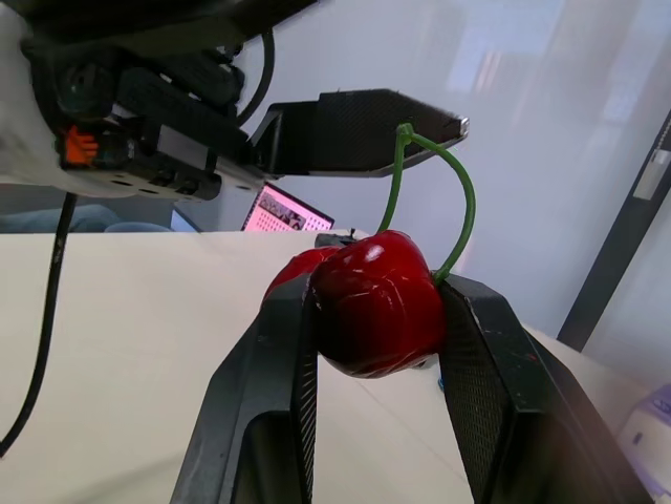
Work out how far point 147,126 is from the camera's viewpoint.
It's roughly 11.5 cm from the lens.
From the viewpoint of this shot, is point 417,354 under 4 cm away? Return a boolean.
False
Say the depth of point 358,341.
Its depth is about 8.3 cm.
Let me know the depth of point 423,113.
Its depth is about 12.0 cm.
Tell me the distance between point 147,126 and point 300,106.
Looks like 5.2 cm.
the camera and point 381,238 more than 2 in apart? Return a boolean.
True
